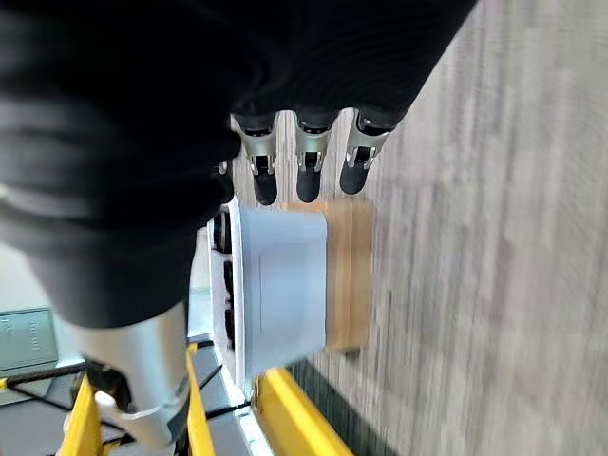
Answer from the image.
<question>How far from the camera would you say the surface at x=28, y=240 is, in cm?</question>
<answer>5.4 cm.</answer>
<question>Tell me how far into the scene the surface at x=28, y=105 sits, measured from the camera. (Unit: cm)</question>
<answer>4.5 cm.</answer>
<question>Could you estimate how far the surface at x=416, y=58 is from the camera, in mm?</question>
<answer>70 mm.</answer>
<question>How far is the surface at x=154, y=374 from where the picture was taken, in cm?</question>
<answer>7.2 cm.</answer>
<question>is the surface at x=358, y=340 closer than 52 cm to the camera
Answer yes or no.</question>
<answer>No.</answer>
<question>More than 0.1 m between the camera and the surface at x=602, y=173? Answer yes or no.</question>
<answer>Yes.</answer>
